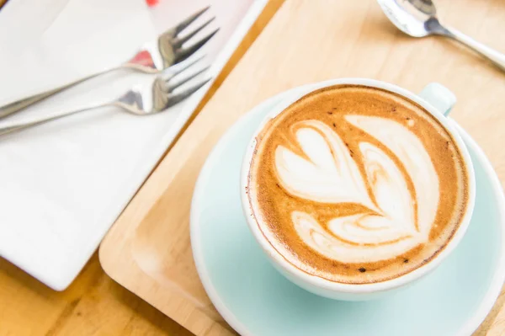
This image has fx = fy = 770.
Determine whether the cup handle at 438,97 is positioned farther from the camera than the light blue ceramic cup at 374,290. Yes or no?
Yes
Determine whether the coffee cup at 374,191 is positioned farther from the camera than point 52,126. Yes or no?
No
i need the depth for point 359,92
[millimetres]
346 mm
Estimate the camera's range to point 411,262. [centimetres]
31 cm
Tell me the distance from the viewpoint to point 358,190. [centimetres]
33 cm
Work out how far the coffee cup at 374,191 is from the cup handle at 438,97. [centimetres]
6 cm
